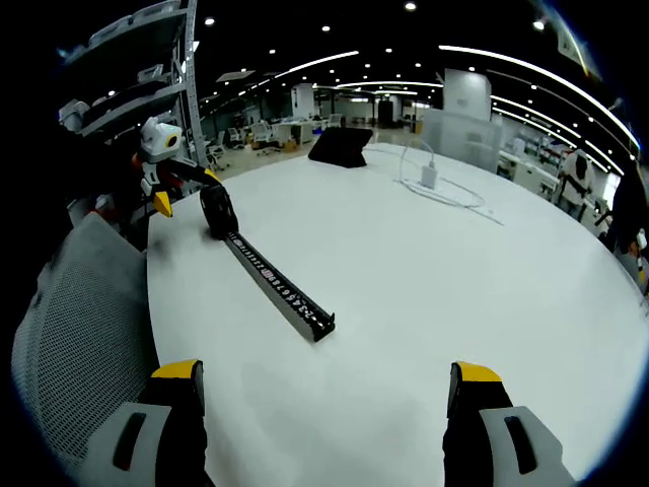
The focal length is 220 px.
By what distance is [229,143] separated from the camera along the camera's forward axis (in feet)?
14.71

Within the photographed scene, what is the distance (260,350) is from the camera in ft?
0.57

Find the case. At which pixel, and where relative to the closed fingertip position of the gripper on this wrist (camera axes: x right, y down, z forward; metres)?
(218, 212), offset (-0.179, -0.137, 0.188)

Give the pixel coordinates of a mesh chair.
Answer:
[71,336]

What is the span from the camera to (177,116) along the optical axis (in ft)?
3.69

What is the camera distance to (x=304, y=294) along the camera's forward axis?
21.6cm

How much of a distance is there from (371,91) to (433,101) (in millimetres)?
1834

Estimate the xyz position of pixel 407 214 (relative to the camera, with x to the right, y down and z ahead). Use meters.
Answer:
(0.139, -0.076, 0.344)

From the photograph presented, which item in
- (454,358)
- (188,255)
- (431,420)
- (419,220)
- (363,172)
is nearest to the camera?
(431,420)

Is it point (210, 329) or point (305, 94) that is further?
point (305, 94)

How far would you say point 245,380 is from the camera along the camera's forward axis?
151 millimetres

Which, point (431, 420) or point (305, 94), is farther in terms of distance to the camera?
point (305, 94)

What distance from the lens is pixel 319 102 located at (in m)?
4.83

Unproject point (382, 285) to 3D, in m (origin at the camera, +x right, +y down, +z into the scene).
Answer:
(0.062, 0.029, 0.228)

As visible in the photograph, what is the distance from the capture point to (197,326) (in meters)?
0.19

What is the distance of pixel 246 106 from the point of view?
4475 millimetres

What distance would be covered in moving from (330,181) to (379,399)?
0.45m

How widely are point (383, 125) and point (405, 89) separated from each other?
1.28 m

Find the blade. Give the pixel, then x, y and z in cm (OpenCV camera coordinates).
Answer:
[275,285], at (-5.5, 2.9, 22.7)

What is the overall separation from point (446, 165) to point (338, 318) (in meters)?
0.69
